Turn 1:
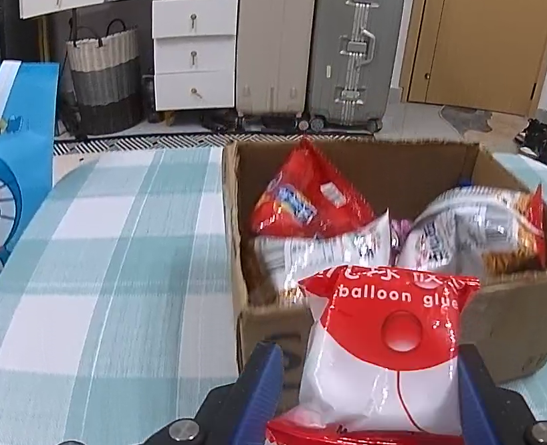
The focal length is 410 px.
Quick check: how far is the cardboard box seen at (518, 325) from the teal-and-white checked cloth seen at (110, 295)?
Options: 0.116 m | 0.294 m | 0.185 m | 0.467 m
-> 0.294 m
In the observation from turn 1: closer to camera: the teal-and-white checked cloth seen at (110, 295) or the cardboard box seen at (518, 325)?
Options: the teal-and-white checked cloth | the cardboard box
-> the cardboard box
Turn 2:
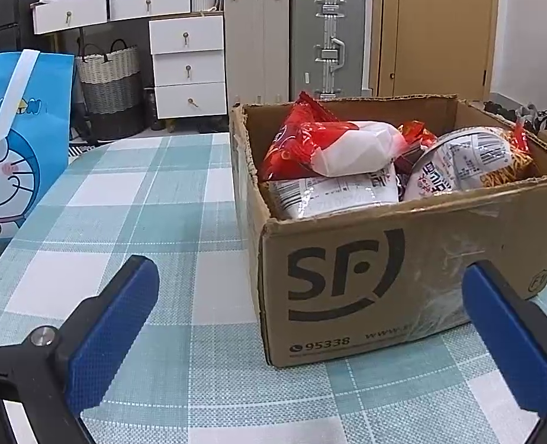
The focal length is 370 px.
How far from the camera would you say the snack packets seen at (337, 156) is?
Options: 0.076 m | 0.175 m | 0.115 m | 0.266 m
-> 0.175 m
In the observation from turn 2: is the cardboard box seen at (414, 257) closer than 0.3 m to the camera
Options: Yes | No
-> Yes
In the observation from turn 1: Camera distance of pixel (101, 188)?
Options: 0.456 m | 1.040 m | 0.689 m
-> 0.456 m
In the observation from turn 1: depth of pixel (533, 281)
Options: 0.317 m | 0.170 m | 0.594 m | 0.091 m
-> 0.170 m
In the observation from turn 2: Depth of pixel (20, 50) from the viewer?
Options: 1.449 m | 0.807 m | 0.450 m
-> 1.449 m
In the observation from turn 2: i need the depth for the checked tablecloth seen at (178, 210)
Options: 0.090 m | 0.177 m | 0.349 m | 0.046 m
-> 0.349 m
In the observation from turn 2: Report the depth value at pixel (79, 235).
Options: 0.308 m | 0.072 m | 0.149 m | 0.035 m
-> 0.308 m
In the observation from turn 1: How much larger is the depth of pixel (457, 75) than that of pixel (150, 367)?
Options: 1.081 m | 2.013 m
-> 2.013 m
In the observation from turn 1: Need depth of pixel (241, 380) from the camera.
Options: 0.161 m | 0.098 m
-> 0.098 m
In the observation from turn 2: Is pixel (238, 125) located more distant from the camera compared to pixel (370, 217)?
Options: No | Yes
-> Yes
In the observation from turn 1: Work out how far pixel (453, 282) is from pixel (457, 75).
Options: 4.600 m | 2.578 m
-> 2.578 m
